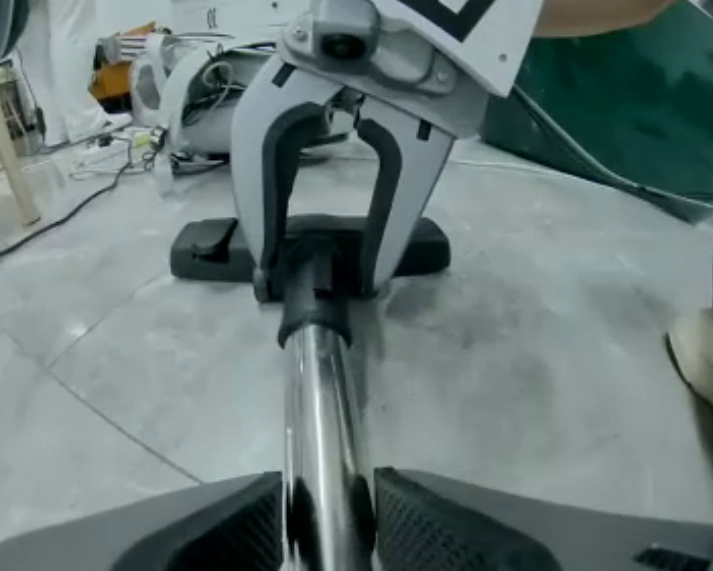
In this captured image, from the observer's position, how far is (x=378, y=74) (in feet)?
0.447

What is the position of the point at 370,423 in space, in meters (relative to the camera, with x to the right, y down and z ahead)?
(0.009, 0.078, 0.164)

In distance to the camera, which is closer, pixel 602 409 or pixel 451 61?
pixel 451 61

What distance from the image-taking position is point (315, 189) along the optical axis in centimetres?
44.7

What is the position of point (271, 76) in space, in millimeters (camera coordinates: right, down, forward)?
(-41, -108, 139)

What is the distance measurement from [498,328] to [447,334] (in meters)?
0.047

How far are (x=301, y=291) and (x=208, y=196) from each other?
1.080ft

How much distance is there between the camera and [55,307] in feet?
0.698

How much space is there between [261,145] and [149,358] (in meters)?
0.161

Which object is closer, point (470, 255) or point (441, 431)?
point (441, 431)

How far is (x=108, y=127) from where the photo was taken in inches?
40.16

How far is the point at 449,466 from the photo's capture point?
0.479ft

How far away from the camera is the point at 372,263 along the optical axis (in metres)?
0.183

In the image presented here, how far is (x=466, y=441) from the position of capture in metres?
0.158

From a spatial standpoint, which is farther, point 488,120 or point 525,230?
point 488,120

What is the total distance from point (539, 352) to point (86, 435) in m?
0.319

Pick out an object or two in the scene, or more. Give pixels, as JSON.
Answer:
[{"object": "wand", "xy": [323, 409]}]

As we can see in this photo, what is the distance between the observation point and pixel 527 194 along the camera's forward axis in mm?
519
